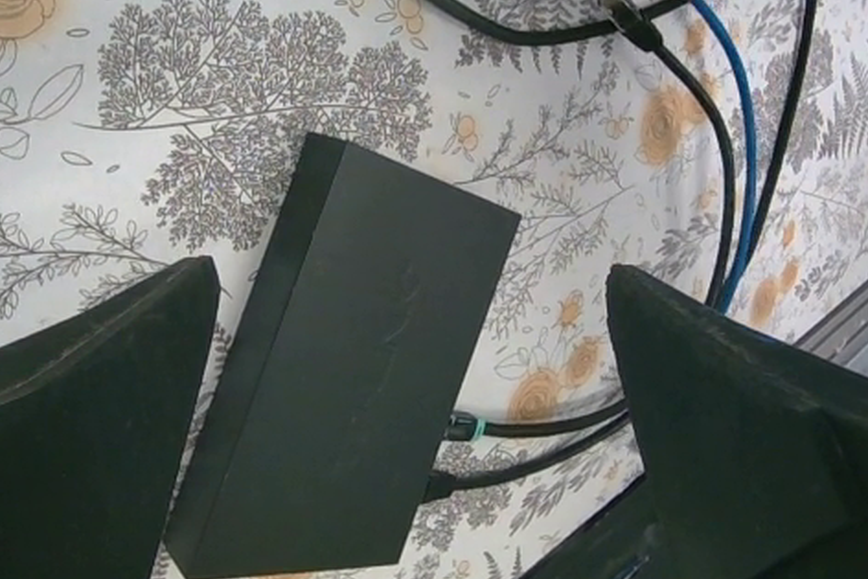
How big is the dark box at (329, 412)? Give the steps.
Physical size ≈ 15.6 cm
Edges: (273, 573), (415, 173)
Size in the image = √((415 - 273)² + (573 - 173)²) = 424 px
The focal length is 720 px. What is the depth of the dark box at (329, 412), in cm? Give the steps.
Depth = focal length · physical size / size in the image = 720 · 15.6 / 424 = 26.5 cm
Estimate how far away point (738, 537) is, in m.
0.09
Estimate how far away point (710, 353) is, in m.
0.10
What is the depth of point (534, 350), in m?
0.38
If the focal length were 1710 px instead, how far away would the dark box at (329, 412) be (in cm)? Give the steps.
Depth = focal length · physical size / size in the image = 1710 · 15.6 / 424 = 62.9 cm
